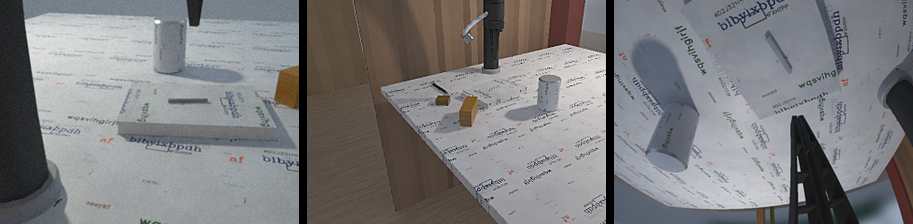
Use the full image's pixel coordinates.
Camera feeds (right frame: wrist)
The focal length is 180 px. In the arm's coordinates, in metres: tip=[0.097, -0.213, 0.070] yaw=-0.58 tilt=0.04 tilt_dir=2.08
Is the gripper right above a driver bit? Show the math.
Driver bit: pixel (778, 55)
Going straight down, the gripper lands at: (778, 54)
Error right in the image ≈ -0.001 m
Error up in the image ≈ 0.000 m
Image right, in the arm's axes = (cos(yaw), sin(yaw)) = (cos(-0.58), sin(-0.58)) = (0.836, -0.548)
Image up, in the arm's axes = (-sin(yaw), cos(yaw)) = (0.548, 0.836)
Move = error right * image right + error up * image up = -0.001 * (0.836, -0.548) + 0.000 * (0.548, 0.836) = (-0.001, 0.001) m
New position = tip + move = (0.097, -0.213) + (-0.001, 0.001) = (0.096, -0.212) m
Distance to move = sqrt((-0.001)^2 + 0.001^2) = 0.001 m
Lined up (within 0.02 m)? 0.001 < 0.02, so yes
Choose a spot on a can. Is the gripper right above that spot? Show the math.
Can: pixel (673, 138)
Going straight down, the gripper lands at: (778, 54)
Error right in the image ≈ -0.157 m
Error up in the image ≈ -0.104 m
Image right, in the arm's axes = (cos(yaw), sin(yaw)) = (cos(-0.58), sin(-0.58)) = (0.836, -0.548)
Image up, in the arm's axes = (-sin(yaw), cos(yaw)) = (0.548, 0.836)
Move = error right * image right + error up * image up = -0.157 * (0.836, -0.548) + (-0.104) * (0.548, 0.836) = (-0.188, -0.001) m
New position = tip + move = (0.097, -0.213) + (-0.188, -0.001) = (-0.091, -0.214) m
Distance to move = sqrt((-0.188)^2 + (-0.001)^2) = 0.188 m
Lined up (within 0.02 m)? 0.188 >= 0.02, so no
